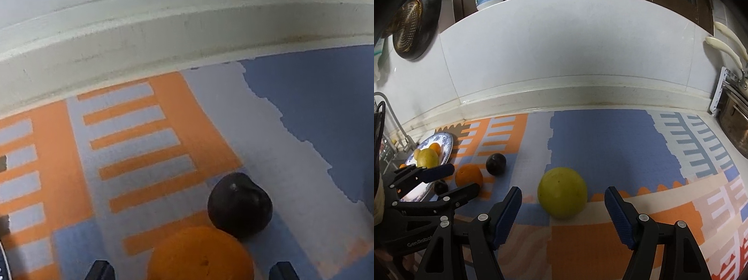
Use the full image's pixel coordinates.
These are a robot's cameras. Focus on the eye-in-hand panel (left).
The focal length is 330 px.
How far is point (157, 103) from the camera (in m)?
0.219
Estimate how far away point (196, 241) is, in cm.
11.8
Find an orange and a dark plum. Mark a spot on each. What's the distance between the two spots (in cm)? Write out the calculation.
Orange: pixel (201, 276), depth ≈ 11.0 cm
Dark plum: pixel (240, 206), depth ≈ 14.1 cm
Difference in the image plane ≈ 2.8 cm
Depth difference = 14.1 - 11.0 = 3.1 cm
Distance = sqrt(difference in the image plane^2 + depth difference^2) = sqrt(2.8^2 + 3.1^2) = 4.2 cm
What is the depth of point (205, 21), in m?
0.247
